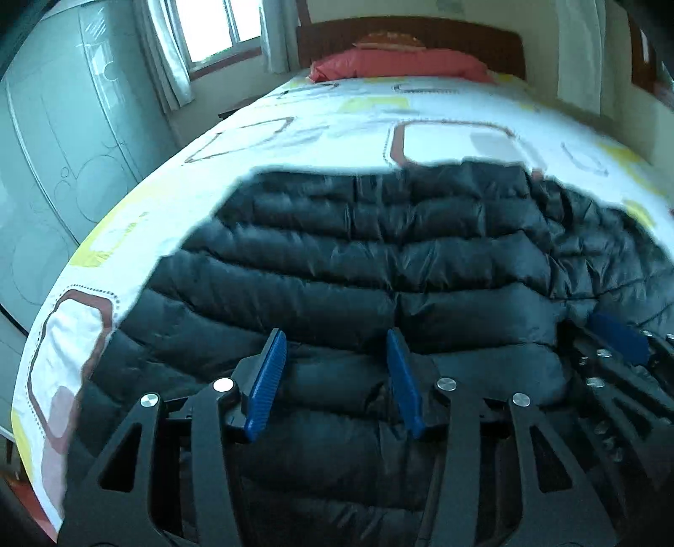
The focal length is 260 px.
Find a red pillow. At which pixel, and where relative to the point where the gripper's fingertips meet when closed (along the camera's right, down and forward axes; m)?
[400,63], offset (0.291, -1.005, 0.752)

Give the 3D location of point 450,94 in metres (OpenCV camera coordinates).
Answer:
(0.338, -0.541, 0.592)

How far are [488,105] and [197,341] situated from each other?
793mm

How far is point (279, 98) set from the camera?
31.36 inches

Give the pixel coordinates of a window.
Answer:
(219, 25)

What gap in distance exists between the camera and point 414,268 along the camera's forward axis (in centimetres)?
14.0

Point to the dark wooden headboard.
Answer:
(421, 31)

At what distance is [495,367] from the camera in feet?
0.33

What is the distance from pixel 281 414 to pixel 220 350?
48mm

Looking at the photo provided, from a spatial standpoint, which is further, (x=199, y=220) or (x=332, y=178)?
(x=199, y=220)

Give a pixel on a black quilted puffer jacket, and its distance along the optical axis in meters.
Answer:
(379, 252), 0.152 meters

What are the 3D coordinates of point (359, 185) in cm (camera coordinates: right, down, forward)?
(1.7, -6.8, 19.3)

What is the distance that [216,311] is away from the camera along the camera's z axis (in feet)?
0.47

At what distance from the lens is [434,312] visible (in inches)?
4.87

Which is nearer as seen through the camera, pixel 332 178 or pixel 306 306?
pixel 306 306

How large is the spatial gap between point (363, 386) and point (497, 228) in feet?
0.41

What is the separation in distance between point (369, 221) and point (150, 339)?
164 mm

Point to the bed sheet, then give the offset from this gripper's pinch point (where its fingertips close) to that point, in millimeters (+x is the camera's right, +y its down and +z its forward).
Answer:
(294,126), offset (-90, -346, 350)

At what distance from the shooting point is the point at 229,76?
1448 millimetres

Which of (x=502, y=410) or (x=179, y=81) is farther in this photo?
(x=179, y=81)

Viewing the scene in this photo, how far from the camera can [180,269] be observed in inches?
6.29

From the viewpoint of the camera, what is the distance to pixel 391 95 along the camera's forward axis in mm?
602

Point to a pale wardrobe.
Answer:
(63, 147)
